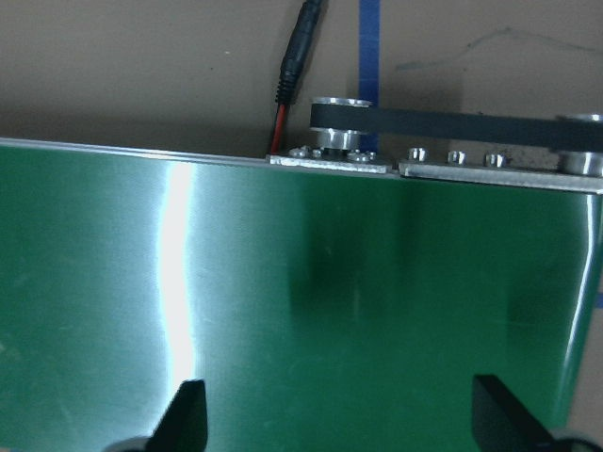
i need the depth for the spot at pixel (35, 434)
20.9 cm.

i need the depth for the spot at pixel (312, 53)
22.4 cm.

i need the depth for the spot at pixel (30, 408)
20.7 cm.

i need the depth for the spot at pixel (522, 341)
17.0 cm.

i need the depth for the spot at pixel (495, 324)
17.0 cm.

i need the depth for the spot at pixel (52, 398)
20.5 cm.

